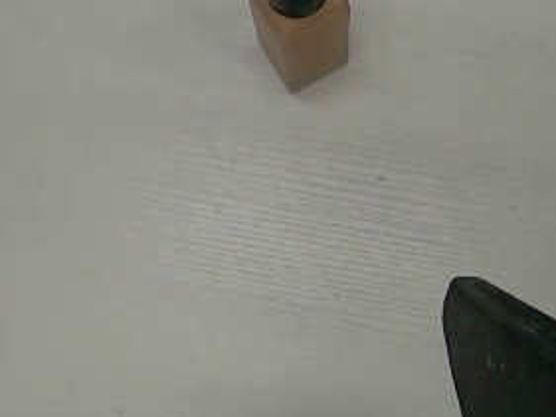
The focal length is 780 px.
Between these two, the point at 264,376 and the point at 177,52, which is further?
the point at 177,52

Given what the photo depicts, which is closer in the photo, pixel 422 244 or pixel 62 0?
pixel 422 244

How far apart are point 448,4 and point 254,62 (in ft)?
0.308

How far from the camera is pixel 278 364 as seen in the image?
339 millimetres

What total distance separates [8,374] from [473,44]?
0.261 metres

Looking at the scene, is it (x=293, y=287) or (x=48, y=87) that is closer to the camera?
(x=293, y=287)

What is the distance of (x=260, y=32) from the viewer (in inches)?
12.83

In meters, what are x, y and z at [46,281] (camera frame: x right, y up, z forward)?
(-0.107, -0.034, 0.353)

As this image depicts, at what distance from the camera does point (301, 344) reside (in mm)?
340

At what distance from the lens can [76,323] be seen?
1.144ft

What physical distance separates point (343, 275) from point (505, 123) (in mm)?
100

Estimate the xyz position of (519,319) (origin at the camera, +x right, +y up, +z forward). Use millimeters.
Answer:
(36, -17, 118)

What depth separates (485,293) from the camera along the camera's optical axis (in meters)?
0.132

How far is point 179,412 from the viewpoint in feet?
1.112

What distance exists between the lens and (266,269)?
347 mm

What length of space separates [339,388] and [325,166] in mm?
98

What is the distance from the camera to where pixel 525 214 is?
0.343 m
